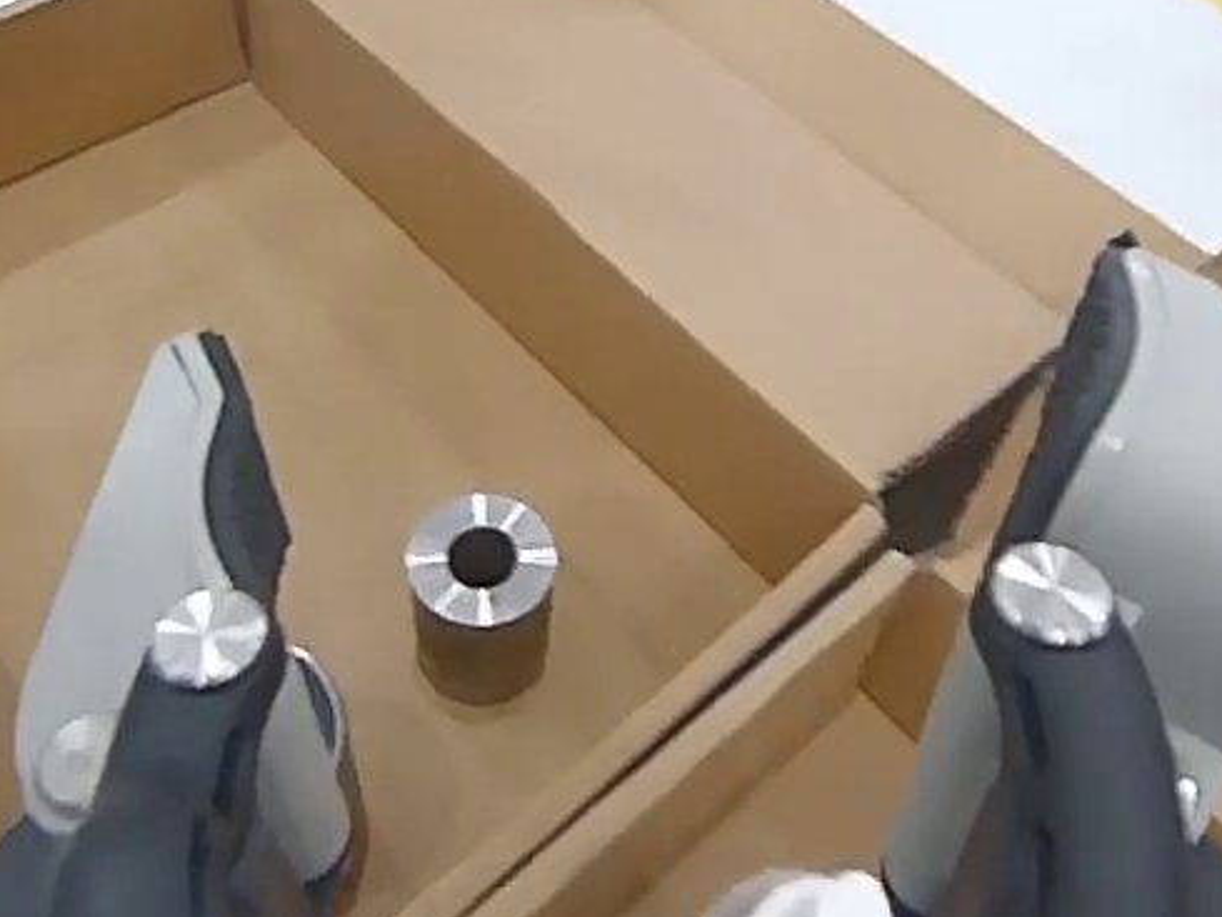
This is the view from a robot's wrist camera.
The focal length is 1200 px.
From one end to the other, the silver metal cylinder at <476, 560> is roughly 2 inches.
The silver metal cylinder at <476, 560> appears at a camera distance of 13 inches.
